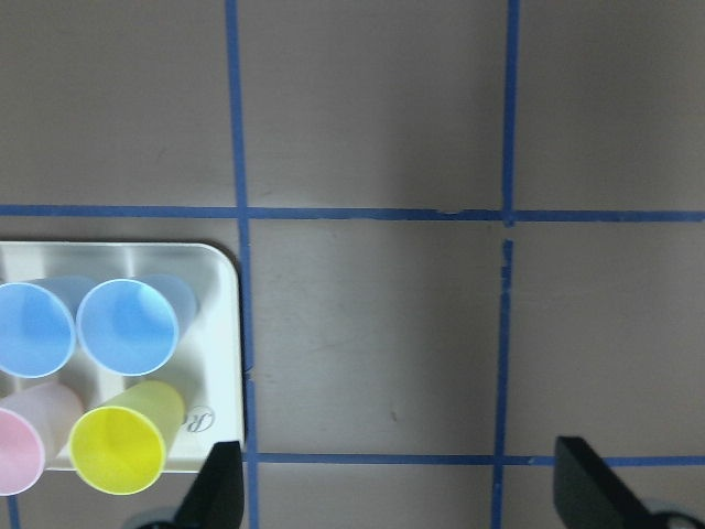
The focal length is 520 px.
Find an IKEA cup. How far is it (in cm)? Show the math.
Location: (121, 441)
Opposite edges: (108, 400), (155, 479)
Span in the image = √((155 − 108)² + (479 − 400)²) = 92 px
Real span ≈ 7.3 cm
Depth = focal length × real span / span in the image = 520 × 7.3 / 92 = 41.3 cm
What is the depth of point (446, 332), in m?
0.48
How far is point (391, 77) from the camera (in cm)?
43.3
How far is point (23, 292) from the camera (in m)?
0.39
